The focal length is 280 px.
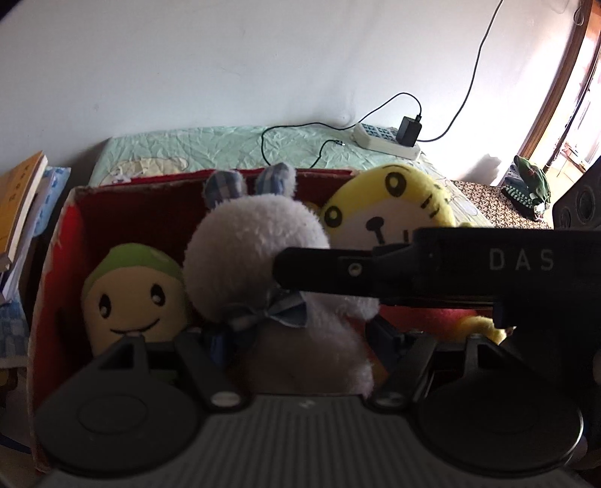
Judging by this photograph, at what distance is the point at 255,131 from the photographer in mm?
555

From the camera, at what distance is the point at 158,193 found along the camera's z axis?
179mm

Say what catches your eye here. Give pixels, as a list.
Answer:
- red box [56, 263]

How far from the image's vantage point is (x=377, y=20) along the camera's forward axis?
0.466 meters

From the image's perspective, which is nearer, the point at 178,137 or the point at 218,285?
the point at 218,285

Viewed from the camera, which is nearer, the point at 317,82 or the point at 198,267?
the point at 198,267

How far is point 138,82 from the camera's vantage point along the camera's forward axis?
390mm

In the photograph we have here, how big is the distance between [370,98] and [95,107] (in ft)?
2.123

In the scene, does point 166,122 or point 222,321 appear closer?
point 222,321

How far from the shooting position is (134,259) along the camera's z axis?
142mm

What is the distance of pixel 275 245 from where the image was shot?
119mm

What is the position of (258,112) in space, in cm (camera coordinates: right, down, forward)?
(-11.4, -30.2, 55.8)

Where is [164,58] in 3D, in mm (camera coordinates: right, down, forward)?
(-273, -359, 381)

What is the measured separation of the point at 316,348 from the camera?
115mm

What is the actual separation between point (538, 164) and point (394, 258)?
1742 mm

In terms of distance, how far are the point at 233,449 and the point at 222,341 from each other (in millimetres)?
69

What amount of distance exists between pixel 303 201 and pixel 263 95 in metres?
0.427

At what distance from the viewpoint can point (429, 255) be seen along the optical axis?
6.7 cm
